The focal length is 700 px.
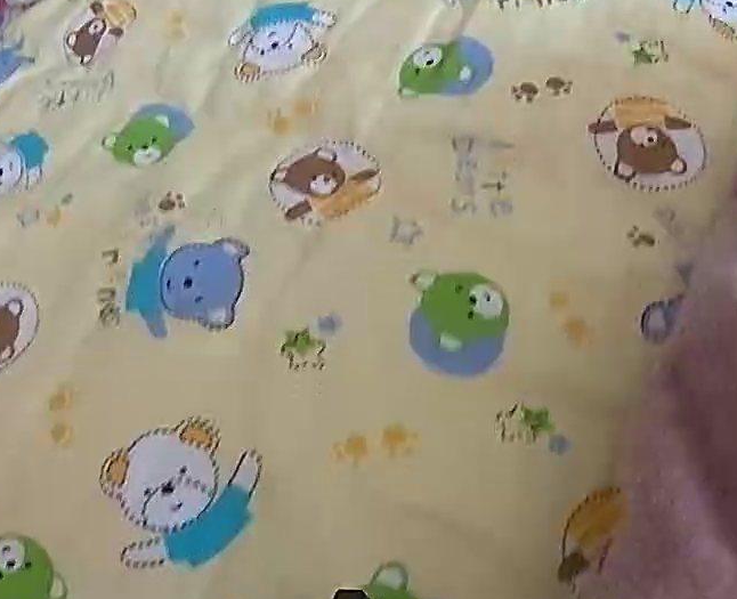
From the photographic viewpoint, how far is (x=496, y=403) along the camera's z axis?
14.8cm

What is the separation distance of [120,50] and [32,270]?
0.09m

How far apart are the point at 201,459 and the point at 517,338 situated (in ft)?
0.25

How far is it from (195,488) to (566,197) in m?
0.12

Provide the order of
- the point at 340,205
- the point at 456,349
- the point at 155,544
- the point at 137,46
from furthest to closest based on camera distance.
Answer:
the point at 137,46 > the point at 340,205 > the point at 456,349 > the point at 155,544

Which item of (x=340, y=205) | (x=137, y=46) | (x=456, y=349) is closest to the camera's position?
(x=456, y=349)

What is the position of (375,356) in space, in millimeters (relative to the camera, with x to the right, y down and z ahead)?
(2, 13, 157)

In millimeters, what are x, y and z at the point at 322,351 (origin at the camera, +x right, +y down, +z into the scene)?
(-10, 12, 158)

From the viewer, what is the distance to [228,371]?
157 mm

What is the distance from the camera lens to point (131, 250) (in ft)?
0.59

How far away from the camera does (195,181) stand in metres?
0.19

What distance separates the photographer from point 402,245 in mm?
174

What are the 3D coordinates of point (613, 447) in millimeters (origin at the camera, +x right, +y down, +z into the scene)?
(52, 31, 139)

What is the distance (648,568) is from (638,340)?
72 mm

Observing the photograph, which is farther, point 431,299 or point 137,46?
point 137,46

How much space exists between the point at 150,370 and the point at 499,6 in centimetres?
15.0

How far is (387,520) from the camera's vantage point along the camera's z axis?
13.4 centimetres

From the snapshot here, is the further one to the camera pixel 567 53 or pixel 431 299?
pixel 567 53

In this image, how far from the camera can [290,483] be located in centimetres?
14.1

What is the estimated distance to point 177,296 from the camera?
17.1 centimetres

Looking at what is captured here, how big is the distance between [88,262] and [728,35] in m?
0.20

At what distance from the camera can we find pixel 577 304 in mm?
160

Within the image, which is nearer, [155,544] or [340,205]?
[155,544]
